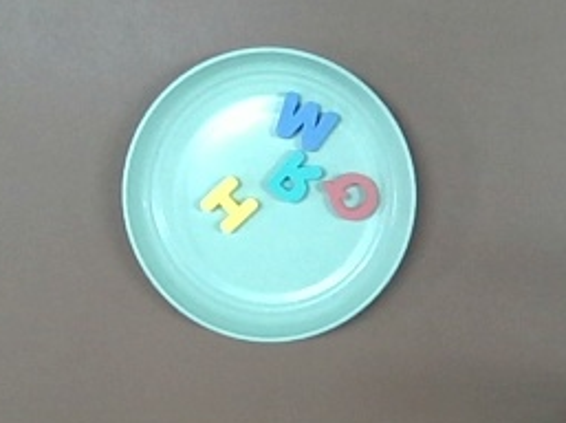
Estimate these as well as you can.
### Width across the mint green plate near 296,272, please. Give it in meters. Round it.
0.20 m.

